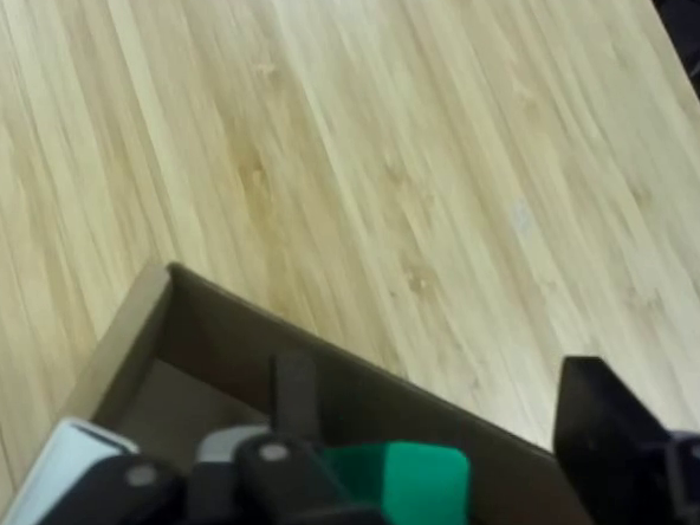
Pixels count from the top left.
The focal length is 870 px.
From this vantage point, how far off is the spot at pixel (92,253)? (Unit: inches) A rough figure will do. Depth: 10 inches.
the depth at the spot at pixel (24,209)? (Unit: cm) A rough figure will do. Roughly 24 centimeters from the viewpoint.
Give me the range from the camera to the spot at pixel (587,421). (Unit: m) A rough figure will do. The spot at pixel (587,421) sits about 0.16 meters away.
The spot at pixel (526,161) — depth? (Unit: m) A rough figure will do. The spot at pixel (526,161) sits about 0.30 meters away.
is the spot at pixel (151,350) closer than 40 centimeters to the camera Yep.
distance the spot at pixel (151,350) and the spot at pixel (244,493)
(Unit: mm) The distance is about 112 millimeters.
